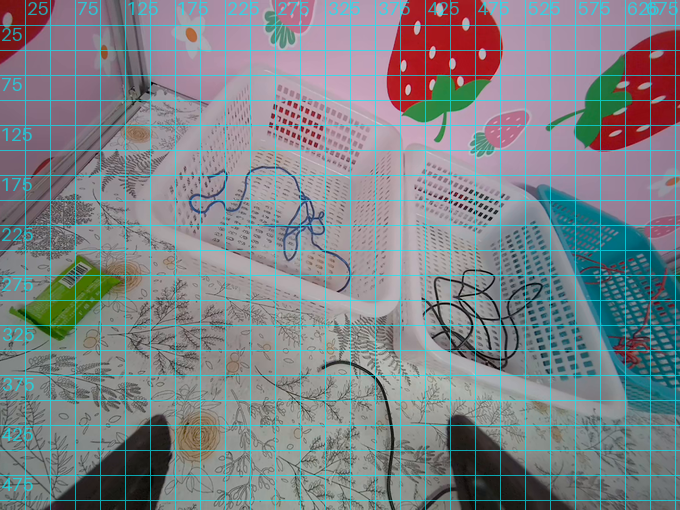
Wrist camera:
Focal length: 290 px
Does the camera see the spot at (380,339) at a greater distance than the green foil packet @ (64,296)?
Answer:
Yep.
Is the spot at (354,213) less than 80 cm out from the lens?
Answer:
Yep.
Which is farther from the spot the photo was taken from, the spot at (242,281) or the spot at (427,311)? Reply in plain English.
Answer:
I think the spot at (427,311).
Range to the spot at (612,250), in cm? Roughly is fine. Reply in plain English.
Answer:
The spot at (612,250) sits about 65 cm away.
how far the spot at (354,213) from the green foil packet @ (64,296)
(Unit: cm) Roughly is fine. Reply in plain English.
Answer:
About 38 cm.
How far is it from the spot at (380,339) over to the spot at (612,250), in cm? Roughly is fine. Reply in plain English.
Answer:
roughly 58 cm
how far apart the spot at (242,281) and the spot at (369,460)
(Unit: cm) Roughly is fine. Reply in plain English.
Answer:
It comes to 23 cm.
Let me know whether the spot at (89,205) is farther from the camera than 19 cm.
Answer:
Yep.
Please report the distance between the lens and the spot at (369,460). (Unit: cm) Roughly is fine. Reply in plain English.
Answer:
Maybe 30 cm.
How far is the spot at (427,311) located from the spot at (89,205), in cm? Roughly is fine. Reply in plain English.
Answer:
Estimated: 47 cm.
